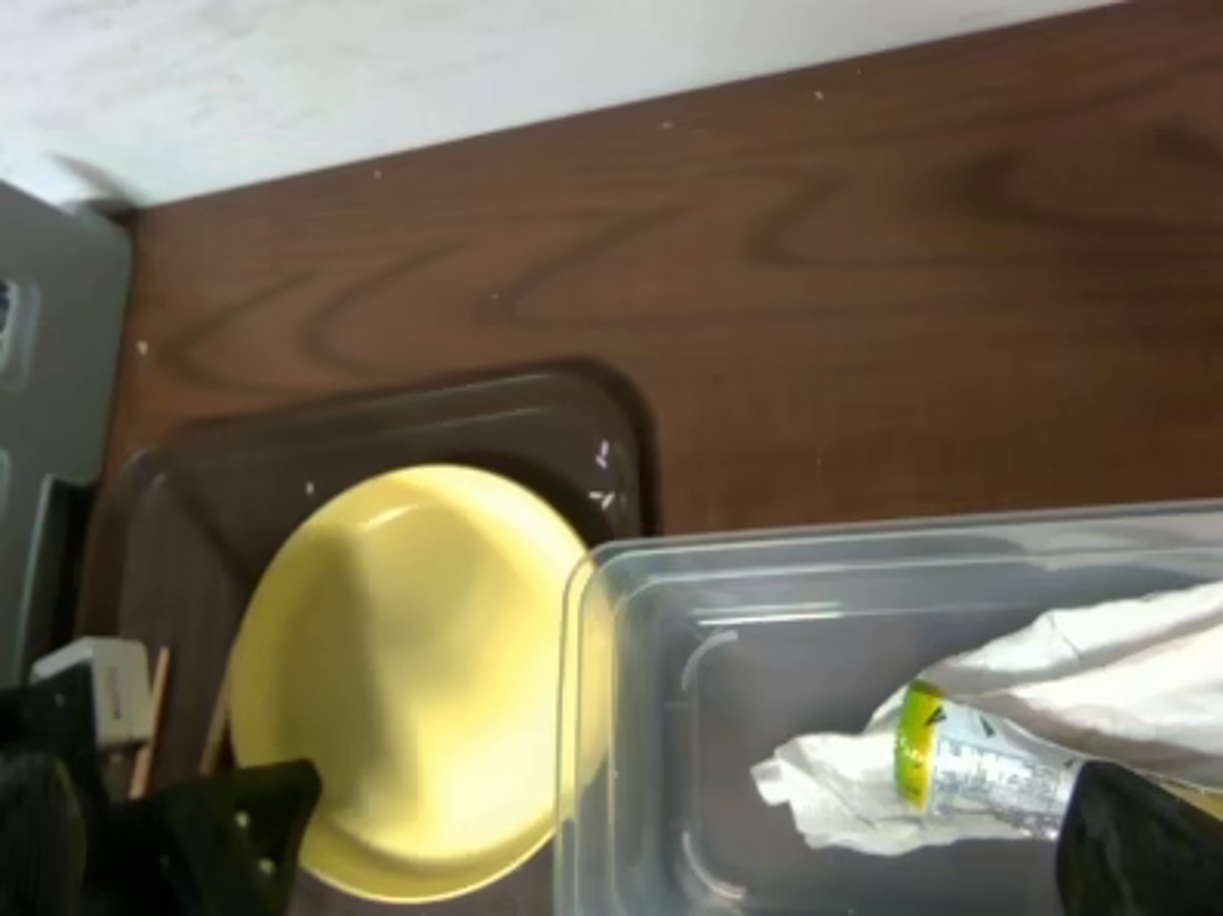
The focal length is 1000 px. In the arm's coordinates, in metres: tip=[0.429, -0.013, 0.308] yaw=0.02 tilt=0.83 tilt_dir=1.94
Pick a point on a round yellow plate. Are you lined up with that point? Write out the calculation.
Round yellow plate: pixel (397, 637)
Spot straight below the gripper: (848, 839)
Error right in the picture ≈ -0.192 m
Error up in the picture ≈ 0.086 m
Picture right, in the arm's axes = (cos(yaw), sin(yaw)) = (cos(0.02), sin(0.02)) = (1.000, 0.020)
Picture up, in the arm's axes = (-sin(yaw), cos(yaw)) = (-0.020, 1.000)
Move = error right × picture right + error up × picture up = -0.192 × (1.000, 0.020) + 0.086 × (-0.020, 1.000) = (-0.194, 0.082) m
New position = tip + move = (0.429, -0.013) + (-0.194, 0.082) = (0.235, 0.069) m
Distance to move = √((-0.194)² + 0.082²) = 0.211 m
Lined up (within 0.02 m)? 0.211 ≥ 0.02, so no
